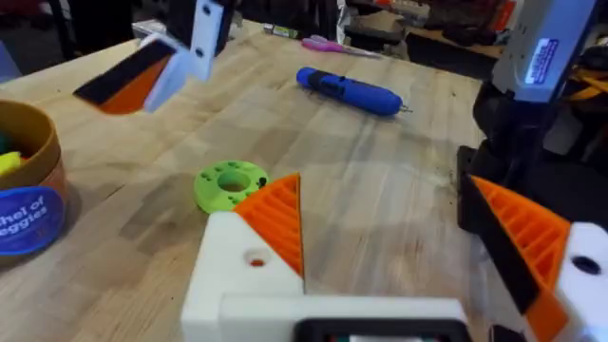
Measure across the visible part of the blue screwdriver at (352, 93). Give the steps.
Real size ≈ 4.2 cm
Opposite edges: (349, 103), (357, 81)
Size in the image = √((357 − 349)² + (103 − 81)²) = 23 px
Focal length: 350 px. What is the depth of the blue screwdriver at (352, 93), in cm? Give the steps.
Distance = focal length × real size ÷ size in the image = 350 × 4.2 ÷ 23 = 63.9 cm
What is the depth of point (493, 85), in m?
0.398
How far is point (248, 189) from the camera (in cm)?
39.5
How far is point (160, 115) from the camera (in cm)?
52.9
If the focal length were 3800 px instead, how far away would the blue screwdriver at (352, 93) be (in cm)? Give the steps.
Distance = focal length × real size ÷ size in the image = 3800 × 4.2 ÷ 23 = 693.9 cm
